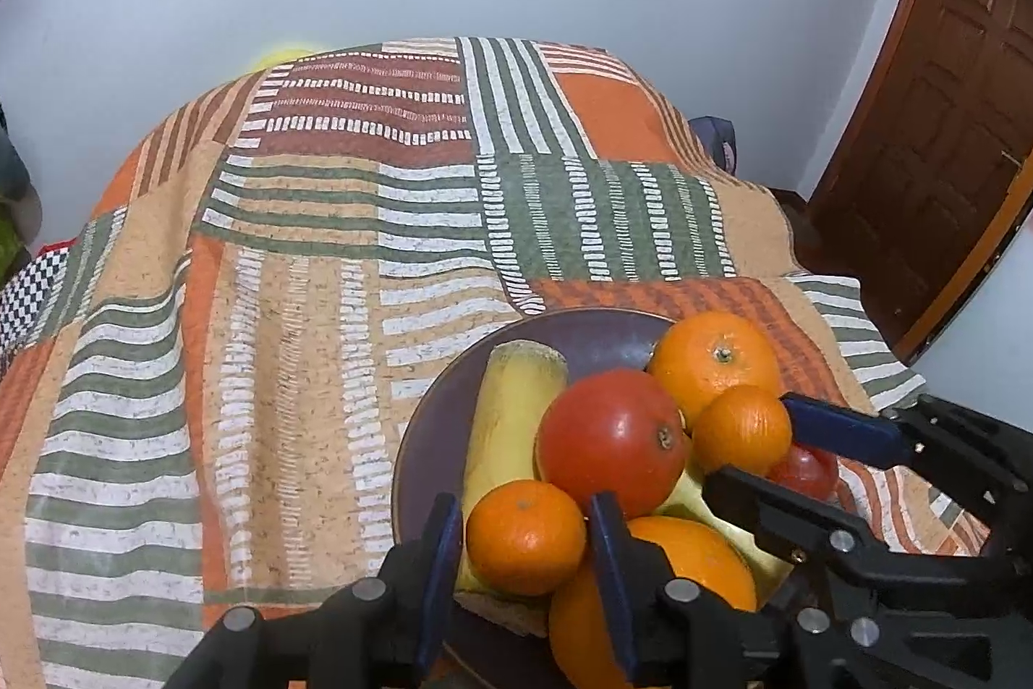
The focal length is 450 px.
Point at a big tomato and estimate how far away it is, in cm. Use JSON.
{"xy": [611, 441], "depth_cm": 12.5}
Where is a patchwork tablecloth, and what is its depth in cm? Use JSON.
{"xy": [239, 331], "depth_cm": 17.4}
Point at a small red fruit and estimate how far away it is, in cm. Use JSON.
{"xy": [806, 470], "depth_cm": 15.0}
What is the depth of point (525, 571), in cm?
11.2
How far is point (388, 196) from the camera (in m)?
0.281
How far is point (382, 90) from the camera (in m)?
0.322
